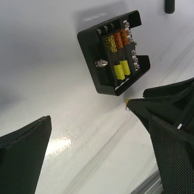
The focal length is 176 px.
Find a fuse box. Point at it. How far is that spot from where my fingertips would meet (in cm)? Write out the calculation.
Where the fingertips would meet: pixel (92, 118), depth: about 15.0 cm
Fuse box: pixel (114, 54), depth: about 21.6 cm
Ahead = object depth - fingertip depth = 21.6 - 15.0 = 6.6 cm
Right of the fingertips: about 2.4 cm
Down from the fingertips: about -7.1 cm
Straight-line distance = sqrt(ahead^2 + right^2 + down^2) = sqrt(6.6^2 + 2.4^2 + (-7.1)^2) = 10.0 cm
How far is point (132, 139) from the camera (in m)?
0.31
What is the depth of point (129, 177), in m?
0.32
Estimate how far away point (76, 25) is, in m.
0.21
